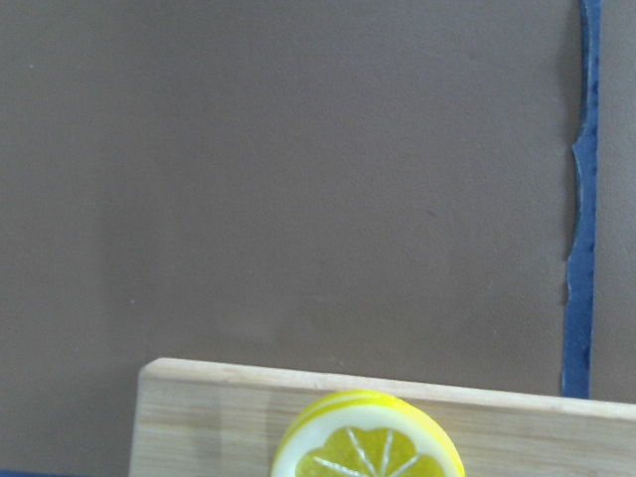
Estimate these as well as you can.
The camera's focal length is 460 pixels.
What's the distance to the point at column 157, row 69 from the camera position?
18.6 cm.
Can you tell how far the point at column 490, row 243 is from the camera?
17.5 cm.
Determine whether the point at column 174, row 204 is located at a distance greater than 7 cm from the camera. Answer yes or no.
Yes.
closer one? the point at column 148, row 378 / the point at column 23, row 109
The point at column 148, row 378.
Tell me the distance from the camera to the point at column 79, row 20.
18.9 cm.
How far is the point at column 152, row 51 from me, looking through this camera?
18.7 cm.
